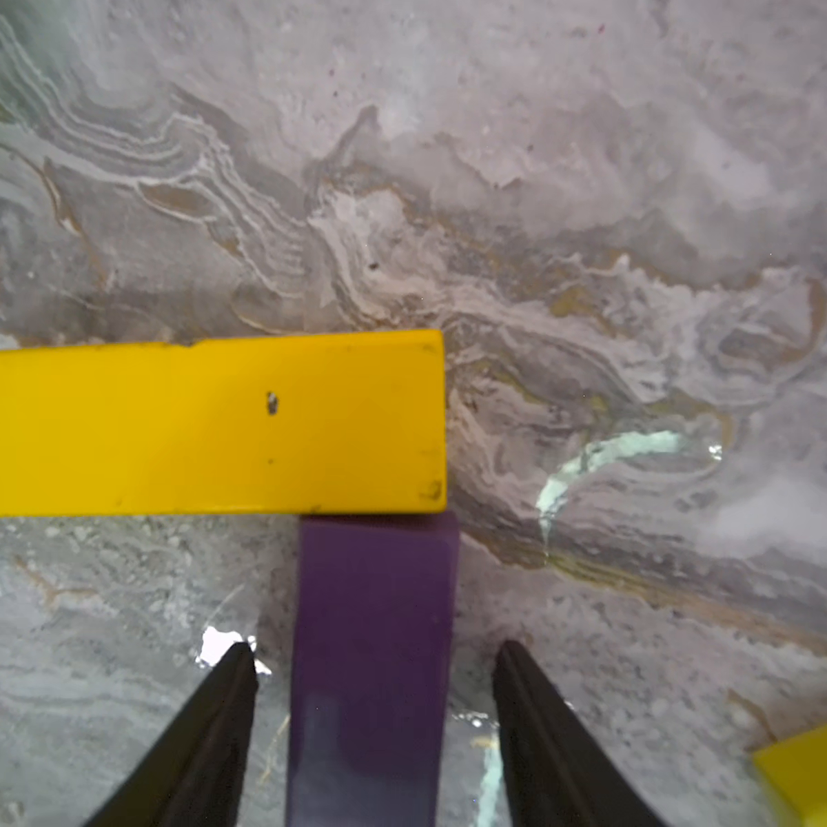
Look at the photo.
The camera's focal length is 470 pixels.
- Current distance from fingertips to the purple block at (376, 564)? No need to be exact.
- About 3 centimeters.
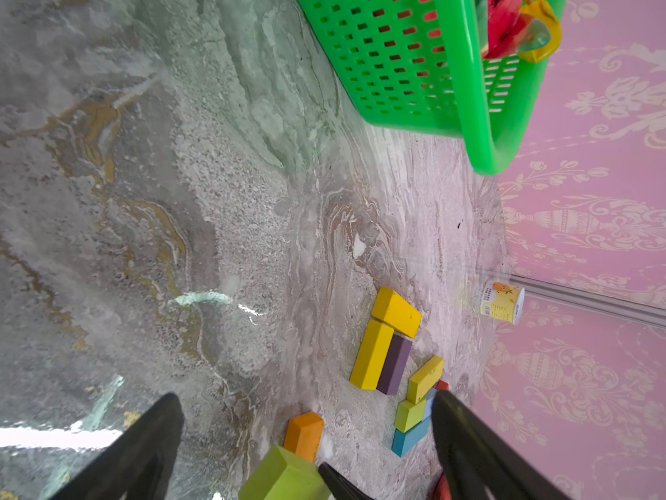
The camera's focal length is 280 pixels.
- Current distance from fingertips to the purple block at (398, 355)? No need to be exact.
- About 25 centimeters.
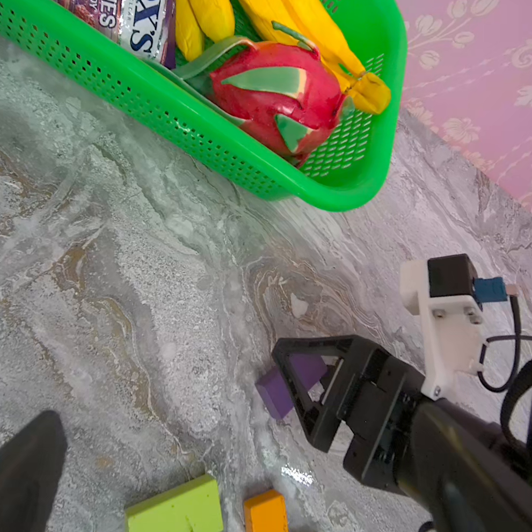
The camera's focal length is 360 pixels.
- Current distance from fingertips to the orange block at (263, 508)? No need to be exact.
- About 22 centimeters.
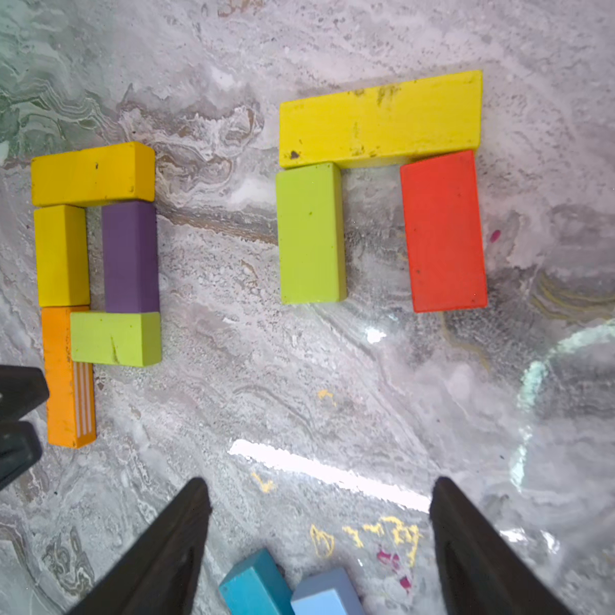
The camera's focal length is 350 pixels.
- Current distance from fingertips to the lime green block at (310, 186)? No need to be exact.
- About 12 centimeters.
